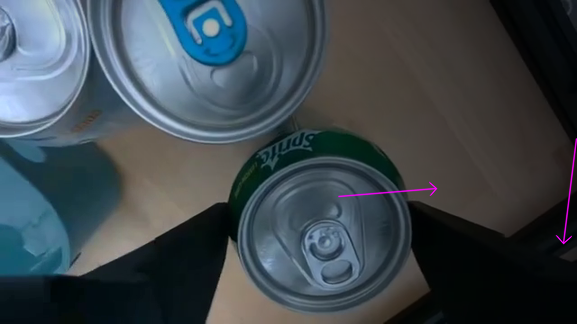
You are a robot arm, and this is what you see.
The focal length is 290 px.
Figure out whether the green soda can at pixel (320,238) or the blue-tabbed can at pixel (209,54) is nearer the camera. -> The blue-tabbed can.
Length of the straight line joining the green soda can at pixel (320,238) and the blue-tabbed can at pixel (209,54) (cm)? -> 5.9 centimeters.
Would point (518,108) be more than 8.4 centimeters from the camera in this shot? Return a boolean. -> True
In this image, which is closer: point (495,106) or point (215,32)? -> Point (215,32).
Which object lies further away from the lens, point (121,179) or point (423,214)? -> Point (121,179).
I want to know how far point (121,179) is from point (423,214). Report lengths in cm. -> 19.9 centimeters.
